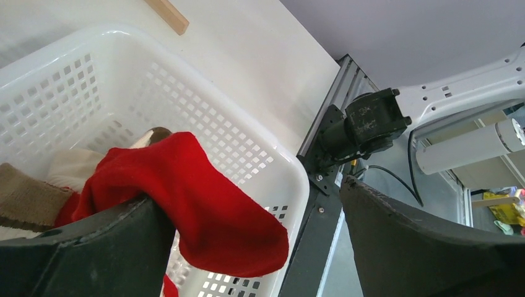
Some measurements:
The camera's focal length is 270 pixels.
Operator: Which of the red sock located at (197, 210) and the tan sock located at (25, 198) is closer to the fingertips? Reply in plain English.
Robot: The nearer one: the red sock.
